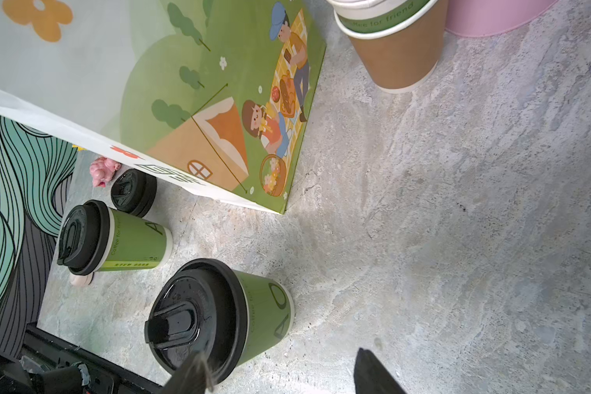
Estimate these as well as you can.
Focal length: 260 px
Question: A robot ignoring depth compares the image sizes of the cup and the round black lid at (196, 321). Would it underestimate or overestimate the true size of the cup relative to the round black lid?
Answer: underestimate

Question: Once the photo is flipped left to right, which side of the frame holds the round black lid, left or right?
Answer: right

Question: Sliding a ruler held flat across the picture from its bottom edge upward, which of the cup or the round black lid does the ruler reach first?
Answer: the round black lid

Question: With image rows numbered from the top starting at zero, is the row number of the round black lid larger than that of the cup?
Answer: yes

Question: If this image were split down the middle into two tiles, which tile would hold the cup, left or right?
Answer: left

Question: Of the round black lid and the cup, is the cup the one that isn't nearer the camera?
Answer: yes

